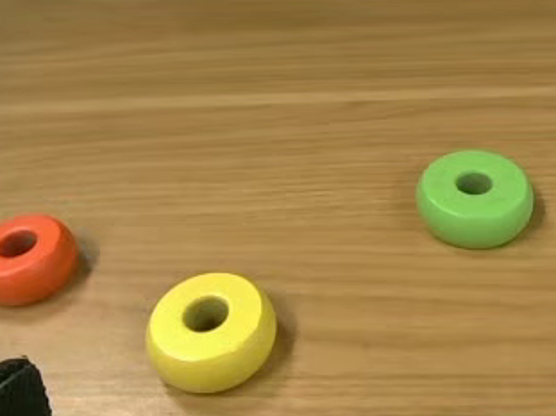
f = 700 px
Would you say point (13, 391) or point (290, 313) is farther from the camera?
point (290, 313)
Distance from camera: which is greater, point (261, 200) or point (412, 59)?
point (412, 59)
How far away from the viewer does point (342, 277) sit? [cm] A rough figure will do. Just the number.
30
Is the camera more than 20 cm away from point (222, 81)?
Yes
